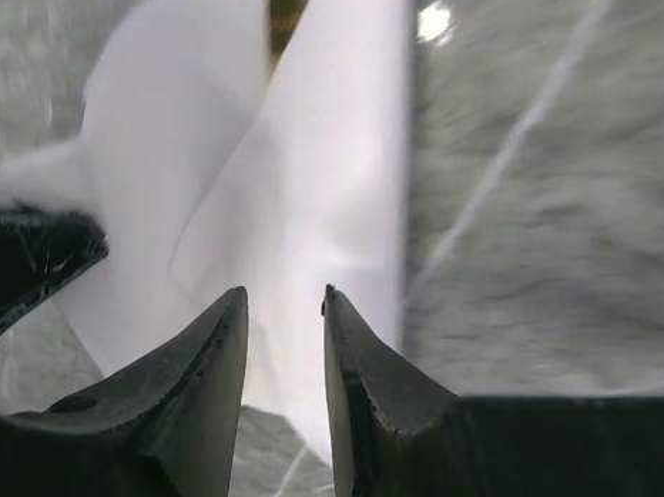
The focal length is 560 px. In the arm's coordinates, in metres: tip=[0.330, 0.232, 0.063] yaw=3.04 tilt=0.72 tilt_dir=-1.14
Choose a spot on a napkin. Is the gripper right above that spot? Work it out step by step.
Napkin: pixel (227, 174)
Going straight down, the gripper lands at: (353, 247)
Gap right in the image ≈ -0.050 m
Gap up in the image ≈ 0.022 m
Image right, in the arm's axes = (cos(yaw), sin(yaw)) = (cos(3.04), sin(3.04)) = (-0.995, 0.101)
Image up, in the arm's axes = (-sin(yaw), cos(yaw)) = (-0.101, -0.995)
Move = gap right * image right + gap up * image up = -0.050 * (-0.995, 0.101) + 0.022 * (-0.101, -0.995) = (0.048, -0.027) m
New position = tip + move = (0.330, 0.232) + (0.048, -0.027) = (0.378, 0.205) m
Length of the move = sqrt(0.048^2 + (-0.027)^2) = 0.055 m
Lined up (within 0.02 m)? 0.055 >= 0.02, so no
